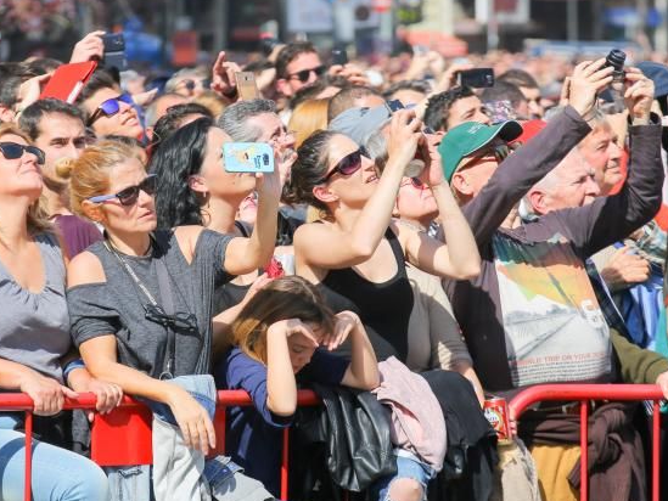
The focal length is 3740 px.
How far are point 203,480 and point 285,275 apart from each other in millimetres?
851

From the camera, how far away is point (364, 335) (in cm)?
1127

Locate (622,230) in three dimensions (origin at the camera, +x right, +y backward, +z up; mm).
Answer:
(978, -12682, 68)

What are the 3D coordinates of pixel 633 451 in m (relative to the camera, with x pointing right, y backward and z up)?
(0.97, -12.09, -0.65)

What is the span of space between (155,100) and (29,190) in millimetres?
9660

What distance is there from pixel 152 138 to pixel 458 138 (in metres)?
3.22

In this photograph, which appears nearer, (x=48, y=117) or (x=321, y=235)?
(x=321, y=235)

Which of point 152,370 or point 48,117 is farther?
point 48,117

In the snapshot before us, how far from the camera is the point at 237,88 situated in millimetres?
19032

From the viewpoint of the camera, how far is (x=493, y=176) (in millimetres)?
12234

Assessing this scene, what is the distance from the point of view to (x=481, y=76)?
15488 millimetres

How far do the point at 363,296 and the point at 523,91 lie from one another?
873 cm

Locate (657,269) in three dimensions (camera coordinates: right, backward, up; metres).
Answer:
(1.20, -13.91, -0.07)

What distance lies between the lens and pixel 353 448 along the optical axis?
1116 centimetres

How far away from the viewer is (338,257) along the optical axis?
11.3 meters

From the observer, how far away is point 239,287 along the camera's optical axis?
11997mm

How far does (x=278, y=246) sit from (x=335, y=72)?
767cm

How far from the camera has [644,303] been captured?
13339mm

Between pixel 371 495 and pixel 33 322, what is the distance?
1.15 meters

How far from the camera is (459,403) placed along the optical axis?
1138 cm
